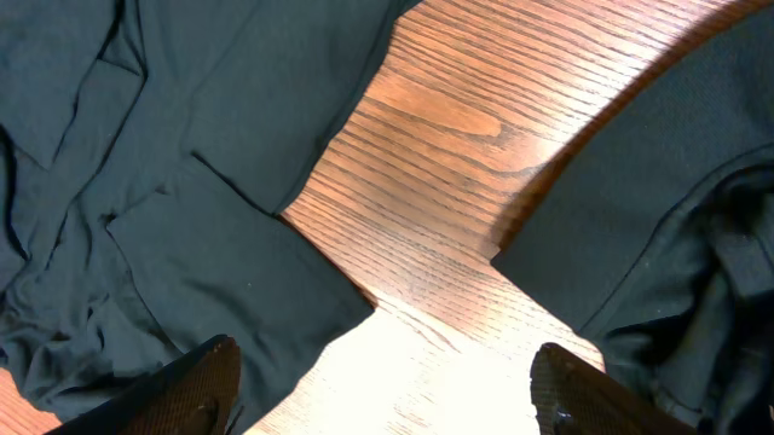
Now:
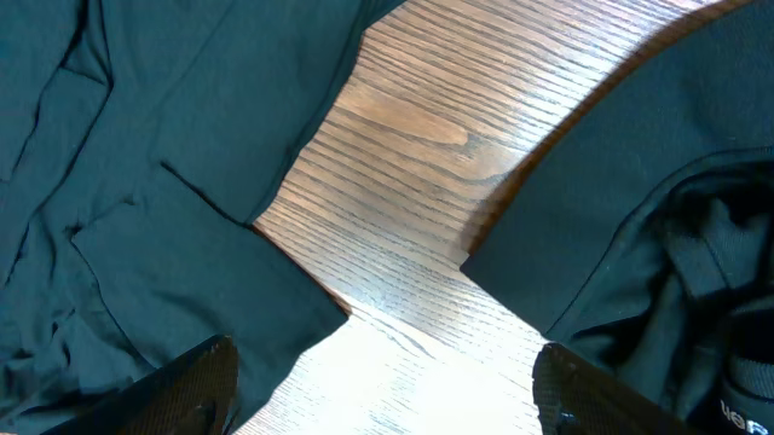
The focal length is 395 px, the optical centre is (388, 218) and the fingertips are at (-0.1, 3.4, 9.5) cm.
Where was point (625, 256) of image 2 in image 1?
[666, 252]
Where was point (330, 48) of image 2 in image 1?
[362, 38]
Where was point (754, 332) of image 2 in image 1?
out of view
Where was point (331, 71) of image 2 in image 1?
[363, 61]
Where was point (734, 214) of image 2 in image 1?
out of view
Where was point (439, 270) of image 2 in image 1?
[468, 263]
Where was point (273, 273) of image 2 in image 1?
[301, 264]
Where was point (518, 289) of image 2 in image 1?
[551, 285]
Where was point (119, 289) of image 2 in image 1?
[150, 277]
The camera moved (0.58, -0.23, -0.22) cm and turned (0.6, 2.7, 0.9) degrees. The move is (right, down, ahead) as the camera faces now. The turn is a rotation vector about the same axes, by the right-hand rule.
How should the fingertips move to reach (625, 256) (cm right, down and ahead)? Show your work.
Same point in image 1: (666, 252)
Lens distortion: small
With the camera's turn undone = (666, 252) rotated by (-0.6, -2.7, -0.9) degrees = (640, 251)
Shift in x = 640 - 625 = 15 px
Pixels from centre = 640 - 388 = 252 px
Depth = (focal length * move right - pixels from centre * move ahead) / shift = (395 * 0.58 - 252 * (-0.22)) / 15 = (229.1 - (-55.44)) / 15 = 284.54 / 15 = 19.0 cm
Right of the camera ~ 11.6 cm
Down from the camera ~ 1.8 cm
Offset = (right, down, depth) - fingertips = (11.6, 1.8, 19.0) - (-0.1, 3.4, 9.5) = (11.7, -1.6, 9.5) cm
Between the fingers? no
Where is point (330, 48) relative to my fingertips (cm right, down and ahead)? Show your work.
Same point in image 1: (362, 38)
Lens distortion: small, but there's too little parallax to triangulate reliably
Depth ~ 19.9 cm
Right of the camera = (x - centre x) * depth / focal length = (330 - 388) * 19.9 / 395 = -2.9 cm
Down from the camera = (y - centre y) * depth / focal length = (48 - 218) * 19.9 / 395 = -8.6 cm
Offset = (right, down, depth) - fingertips = (-2.9, -8.6, 19.9) - (-0.1, 3.4, 9.5) = (-2.8, -12.0, 10.4) cm
Between the fingers? no
